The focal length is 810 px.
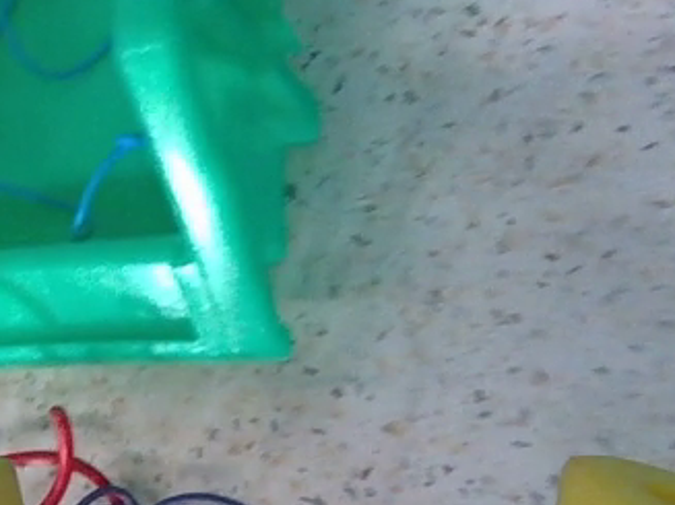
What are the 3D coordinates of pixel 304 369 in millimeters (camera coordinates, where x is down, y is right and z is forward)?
(25, -7, 178)

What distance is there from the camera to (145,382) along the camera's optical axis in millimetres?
189

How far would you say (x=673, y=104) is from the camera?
0.167 metres

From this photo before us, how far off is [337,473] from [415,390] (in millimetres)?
24

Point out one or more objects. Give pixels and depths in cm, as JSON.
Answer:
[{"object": "green bin", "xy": [211, 110], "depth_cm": 12.7}]

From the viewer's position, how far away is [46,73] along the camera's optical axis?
0.710 feet

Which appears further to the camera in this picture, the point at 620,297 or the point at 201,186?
the point at 620,297

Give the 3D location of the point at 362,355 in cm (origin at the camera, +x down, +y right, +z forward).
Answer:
(2.2, 0.5, 17.5)

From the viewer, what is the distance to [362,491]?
0.168m

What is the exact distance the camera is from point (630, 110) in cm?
16.9

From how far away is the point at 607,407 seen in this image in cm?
15.8

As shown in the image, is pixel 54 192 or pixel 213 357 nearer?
pixel 213 357

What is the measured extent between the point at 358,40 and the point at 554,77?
4.7cm

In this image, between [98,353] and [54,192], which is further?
[54,192]

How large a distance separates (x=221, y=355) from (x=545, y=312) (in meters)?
0.065

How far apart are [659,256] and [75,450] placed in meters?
0.135

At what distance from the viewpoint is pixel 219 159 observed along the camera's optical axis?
12.8cm

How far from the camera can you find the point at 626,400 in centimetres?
15.8
